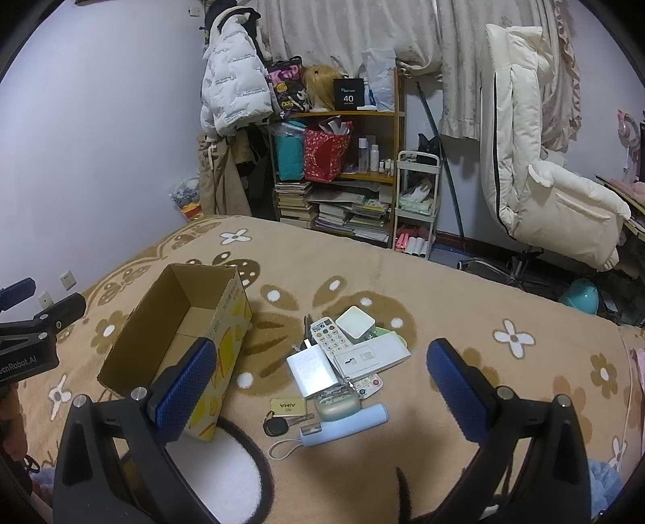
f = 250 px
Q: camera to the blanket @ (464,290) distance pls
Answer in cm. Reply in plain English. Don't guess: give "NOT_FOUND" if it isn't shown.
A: That's 45.1 cm.
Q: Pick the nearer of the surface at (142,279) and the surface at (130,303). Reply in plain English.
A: The surface at (130,303) is in front.
